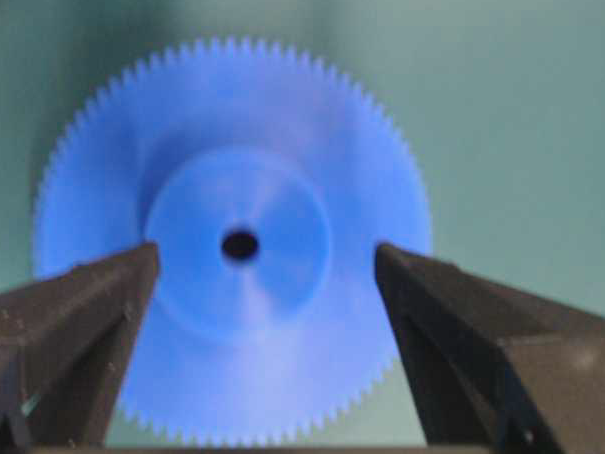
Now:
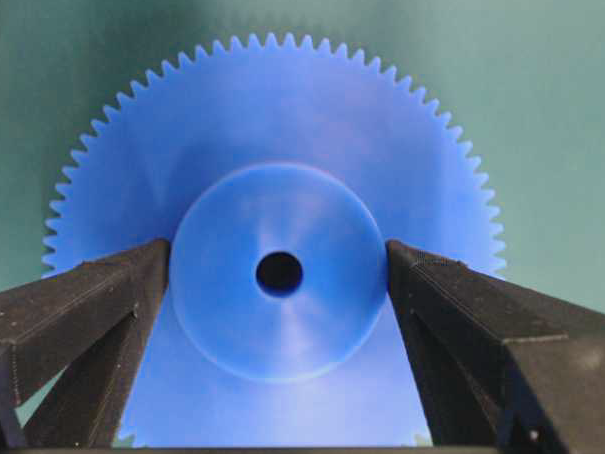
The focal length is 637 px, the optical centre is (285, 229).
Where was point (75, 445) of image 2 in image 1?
on the gripper
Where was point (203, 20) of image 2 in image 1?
[171, 29]
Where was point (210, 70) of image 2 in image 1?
[176, 70]
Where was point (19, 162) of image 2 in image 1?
[9, 150]
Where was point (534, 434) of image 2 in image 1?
on the gripper
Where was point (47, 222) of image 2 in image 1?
[33, 201]
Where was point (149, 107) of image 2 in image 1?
[123, 101]
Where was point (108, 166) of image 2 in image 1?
[87, 152]
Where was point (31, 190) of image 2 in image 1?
[19, 175]
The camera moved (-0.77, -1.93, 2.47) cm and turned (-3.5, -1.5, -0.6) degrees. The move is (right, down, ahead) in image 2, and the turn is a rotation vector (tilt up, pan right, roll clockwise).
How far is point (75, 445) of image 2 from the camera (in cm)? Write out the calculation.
In image 1: it moves with the camera, so can't triangulate
Depth by eye ≈ 12.1 cm
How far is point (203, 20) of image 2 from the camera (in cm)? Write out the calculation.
In image 1: (171, 29)
Lens distortion: small
Without the rotation = (171, 29) rotated by (3.5, 1.5, 0.6) degrees = (188, -15)
Shift in y = -15 - 20 = -35 px
Pixels from centre = -15 - 229 = -244 px
Depth = (focal length * move down - pixels from centre * move ahead) / shift = (637 * (-1.93) - (-244) * 2.47) / (-35) = (-1229.41 - (-602.68)) / (-35) = -626.73 / (-35) = 17.9 cm
